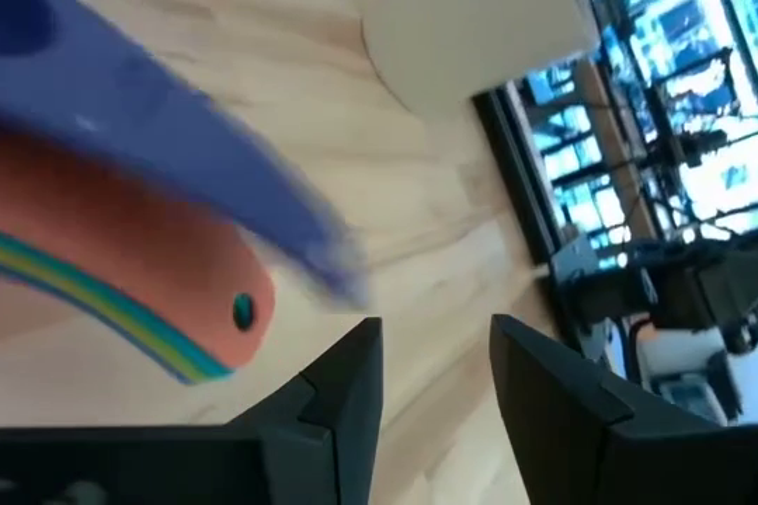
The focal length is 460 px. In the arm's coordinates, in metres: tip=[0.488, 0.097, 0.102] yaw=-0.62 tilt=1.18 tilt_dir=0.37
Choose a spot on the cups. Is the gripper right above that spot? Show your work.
Cups: pixel (125, 286)
Spot straight below the gripper: (183, 401)
Offset right in the image ≈ -0.054 m
Offset up in the image ≈ 0.005 m
Image right, in the arm's axes = (cos(yaw), sin(yaw)) = (cos(-0.62), sin(-0.62)) = (0.814, -0.581)
Image up, in the arm's axes = (-sin(yaw), cos(yaw)) = (0.581, 0.814)
Move = offset right × image right + offset up × image up = -0.054 × (0.814, -0.581) + 0.005 × (0.581, 0.814) = (-0.041, 0.035) m
Target = tip + move = (0.488, 0.097) + (-0.041, 0.035) = (0.447, 0.132) m
Length of the move = √((-0.041)² + 0.035²) = 0.054 m
Lined up (within 0.02 m)? 0.054 ≥ 0.02, so no
